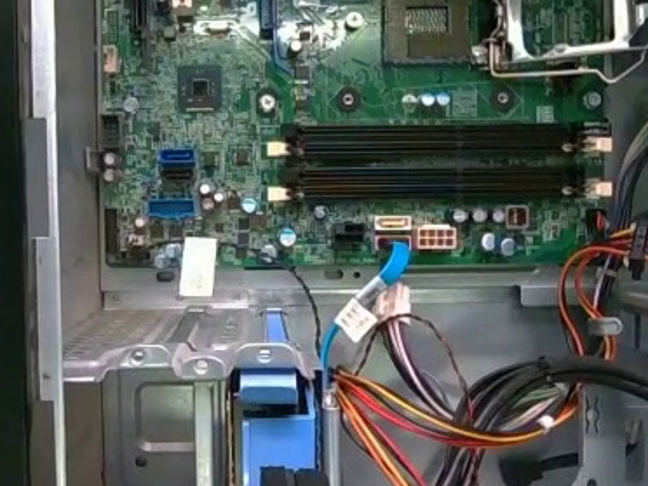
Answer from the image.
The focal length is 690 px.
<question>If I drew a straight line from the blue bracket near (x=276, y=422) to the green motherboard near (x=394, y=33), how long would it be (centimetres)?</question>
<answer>21.0 centimetres</answer>
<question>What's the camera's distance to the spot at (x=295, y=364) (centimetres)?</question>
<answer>19.7 centimetres</answer>
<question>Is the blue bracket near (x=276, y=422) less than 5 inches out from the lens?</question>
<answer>no</answer>
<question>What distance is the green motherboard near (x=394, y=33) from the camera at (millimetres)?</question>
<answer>334 millimetres</answer>
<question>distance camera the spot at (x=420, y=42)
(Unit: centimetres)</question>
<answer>33.6 centimetres</answer>
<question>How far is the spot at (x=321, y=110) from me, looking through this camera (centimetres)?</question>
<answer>33.4 centimetres</answer>
